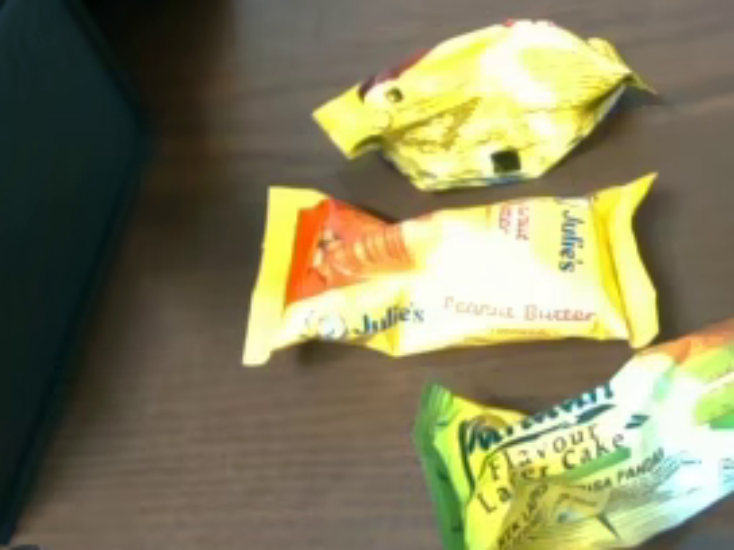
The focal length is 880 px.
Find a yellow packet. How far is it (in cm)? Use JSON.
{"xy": [505, 270], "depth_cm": 25.1}
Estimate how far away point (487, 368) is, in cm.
25.4
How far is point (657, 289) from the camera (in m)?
0.26
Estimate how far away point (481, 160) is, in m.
0.30
